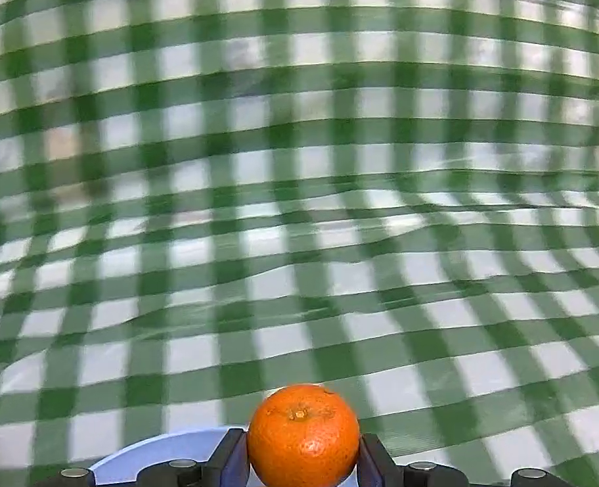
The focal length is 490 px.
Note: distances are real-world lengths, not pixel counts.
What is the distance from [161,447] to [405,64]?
1.325ft

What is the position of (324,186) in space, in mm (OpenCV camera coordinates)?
(25, -57, 492)

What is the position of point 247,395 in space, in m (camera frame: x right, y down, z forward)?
(-0.032, 0.090, 0.282)

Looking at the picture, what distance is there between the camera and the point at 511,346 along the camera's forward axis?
0.308m

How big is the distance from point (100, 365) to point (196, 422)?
3.39 inches

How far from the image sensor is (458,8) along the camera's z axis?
1.456ft

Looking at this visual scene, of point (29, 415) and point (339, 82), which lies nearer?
point (29, 415)

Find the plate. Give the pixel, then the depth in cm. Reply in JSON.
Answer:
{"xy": [125, 459], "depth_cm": 21.9}

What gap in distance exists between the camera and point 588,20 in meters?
0.462

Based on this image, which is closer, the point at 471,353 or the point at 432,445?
the point at 432,445

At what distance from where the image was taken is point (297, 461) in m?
0.119

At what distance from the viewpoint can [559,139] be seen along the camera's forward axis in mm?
500

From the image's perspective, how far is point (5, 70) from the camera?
1.268 ft

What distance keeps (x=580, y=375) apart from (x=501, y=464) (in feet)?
0.308

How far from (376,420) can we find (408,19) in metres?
0.375

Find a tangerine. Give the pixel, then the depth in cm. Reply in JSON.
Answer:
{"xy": [303, 441], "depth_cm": 12.1}

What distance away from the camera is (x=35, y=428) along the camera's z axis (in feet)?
0.851

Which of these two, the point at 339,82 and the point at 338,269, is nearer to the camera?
the point at 338,269

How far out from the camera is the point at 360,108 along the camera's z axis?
0.470 meters
